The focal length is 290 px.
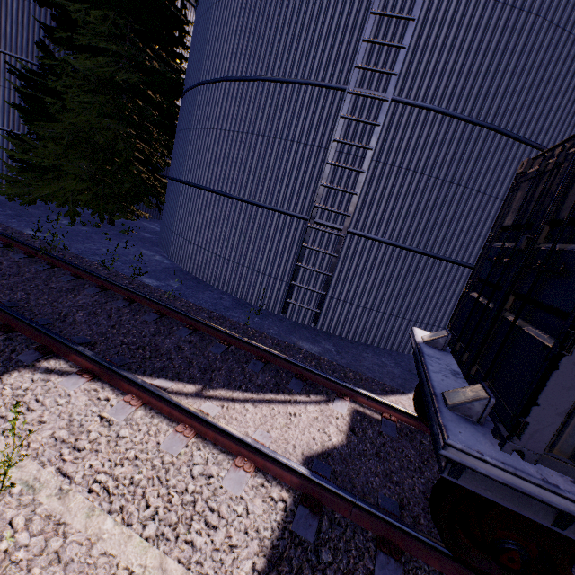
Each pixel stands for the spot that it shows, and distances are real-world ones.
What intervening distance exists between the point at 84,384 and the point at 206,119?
27.8ft

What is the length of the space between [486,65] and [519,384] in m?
7.38

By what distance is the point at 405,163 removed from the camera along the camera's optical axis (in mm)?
6844

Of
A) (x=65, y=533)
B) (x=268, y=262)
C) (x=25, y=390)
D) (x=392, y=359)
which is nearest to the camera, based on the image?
(x=65, y=533)

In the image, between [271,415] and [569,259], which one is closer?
[569,259]

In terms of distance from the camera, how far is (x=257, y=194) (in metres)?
8.00

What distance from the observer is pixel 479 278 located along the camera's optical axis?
3965mm

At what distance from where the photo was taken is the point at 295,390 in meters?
4.68

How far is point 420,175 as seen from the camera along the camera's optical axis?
22.6ft

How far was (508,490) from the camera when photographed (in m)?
2.10

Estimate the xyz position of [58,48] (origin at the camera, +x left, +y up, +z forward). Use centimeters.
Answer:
(1035, 1084, 1302)

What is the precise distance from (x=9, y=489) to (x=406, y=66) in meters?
9.22

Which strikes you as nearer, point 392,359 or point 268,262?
point 392,359

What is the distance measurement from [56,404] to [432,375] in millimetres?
4144

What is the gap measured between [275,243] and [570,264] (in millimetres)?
6363

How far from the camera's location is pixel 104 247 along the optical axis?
9758 millimetres

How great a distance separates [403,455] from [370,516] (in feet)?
4.51

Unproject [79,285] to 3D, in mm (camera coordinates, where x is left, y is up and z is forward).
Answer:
(4428, 48, 6121)

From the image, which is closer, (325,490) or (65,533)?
(65,533)

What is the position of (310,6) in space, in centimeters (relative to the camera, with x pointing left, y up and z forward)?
(-54, 667, 683)

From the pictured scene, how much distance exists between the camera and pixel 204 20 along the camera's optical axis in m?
9.36

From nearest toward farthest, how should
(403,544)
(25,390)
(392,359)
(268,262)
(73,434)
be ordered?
(403,544) < (73,434) < (25,390) < (392,359) < (268,262)

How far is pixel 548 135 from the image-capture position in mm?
6848
